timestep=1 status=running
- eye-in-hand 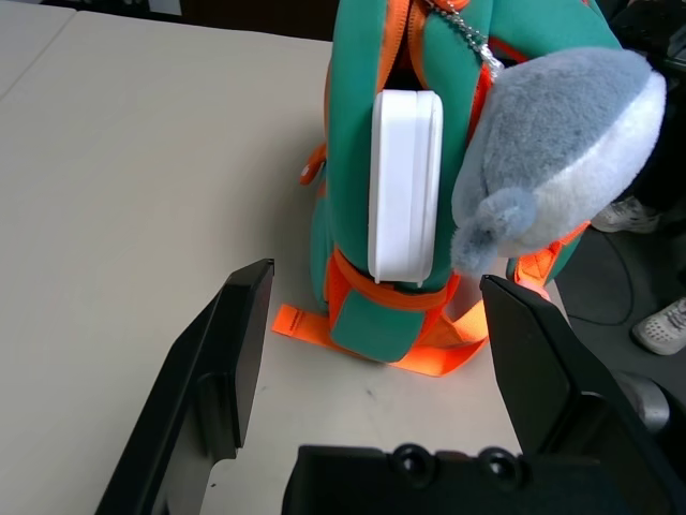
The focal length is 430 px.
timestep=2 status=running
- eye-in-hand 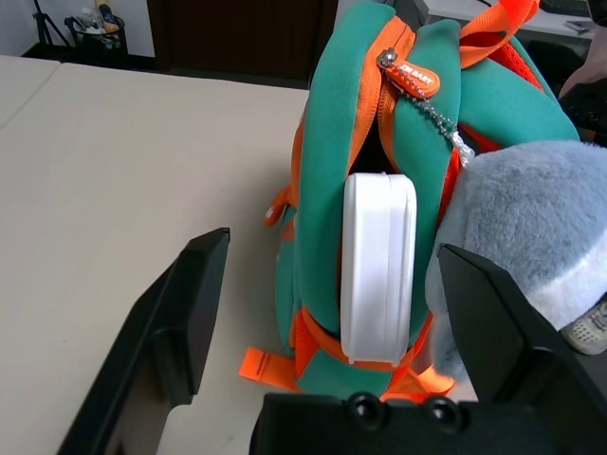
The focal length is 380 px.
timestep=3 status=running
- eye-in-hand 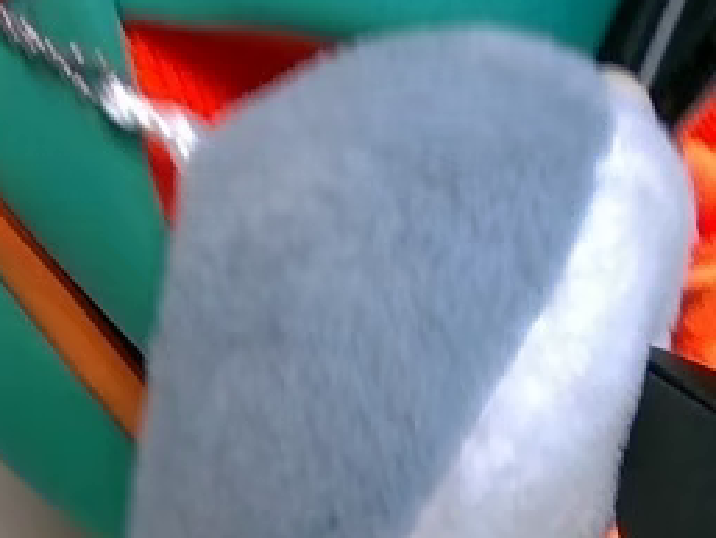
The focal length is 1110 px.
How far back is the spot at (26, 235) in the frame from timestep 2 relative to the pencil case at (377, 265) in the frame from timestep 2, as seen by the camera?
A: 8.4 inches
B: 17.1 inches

A: 8.4 inches

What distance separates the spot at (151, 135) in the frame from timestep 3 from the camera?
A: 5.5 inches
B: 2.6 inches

A: 5.5 inches

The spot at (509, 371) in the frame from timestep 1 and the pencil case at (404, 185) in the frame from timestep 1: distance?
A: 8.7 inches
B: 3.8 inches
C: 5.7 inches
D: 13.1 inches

B: 3.8 inches

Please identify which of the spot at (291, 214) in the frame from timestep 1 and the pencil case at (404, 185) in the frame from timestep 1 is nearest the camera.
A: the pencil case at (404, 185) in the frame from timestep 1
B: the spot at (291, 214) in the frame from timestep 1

A: the pencil case at (404, 185) in the frame from timestep 1

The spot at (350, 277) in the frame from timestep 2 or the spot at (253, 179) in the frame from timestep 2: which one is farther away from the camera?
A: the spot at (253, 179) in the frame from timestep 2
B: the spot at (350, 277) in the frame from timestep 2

A: the spot at (253, 179) in the frame from timestep 2

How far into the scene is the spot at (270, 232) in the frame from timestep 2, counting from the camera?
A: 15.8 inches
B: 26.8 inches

A: 15.8 inches

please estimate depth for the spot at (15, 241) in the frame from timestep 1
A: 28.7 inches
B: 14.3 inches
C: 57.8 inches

B: 14.3 inches

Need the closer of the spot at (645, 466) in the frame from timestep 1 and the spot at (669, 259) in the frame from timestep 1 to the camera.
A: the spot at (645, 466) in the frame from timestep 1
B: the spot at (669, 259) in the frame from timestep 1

A: the spot at (645, 466) in the frame from timestep 1

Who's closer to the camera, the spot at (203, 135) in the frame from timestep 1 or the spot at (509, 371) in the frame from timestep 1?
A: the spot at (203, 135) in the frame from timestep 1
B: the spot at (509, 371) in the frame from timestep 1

B: the spot at (509, 371) in the frame from timestep 1

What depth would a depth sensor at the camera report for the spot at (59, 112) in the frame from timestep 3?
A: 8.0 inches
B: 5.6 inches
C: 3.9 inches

B: 5.6 inches

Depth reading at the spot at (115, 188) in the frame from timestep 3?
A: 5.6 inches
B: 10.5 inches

A: 5.6 inches

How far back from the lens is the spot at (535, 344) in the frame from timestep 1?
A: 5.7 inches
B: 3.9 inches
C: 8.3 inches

B: 3.9 inches

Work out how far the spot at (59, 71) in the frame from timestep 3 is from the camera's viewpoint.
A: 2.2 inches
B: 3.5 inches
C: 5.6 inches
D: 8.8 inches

C: 5.6 inches

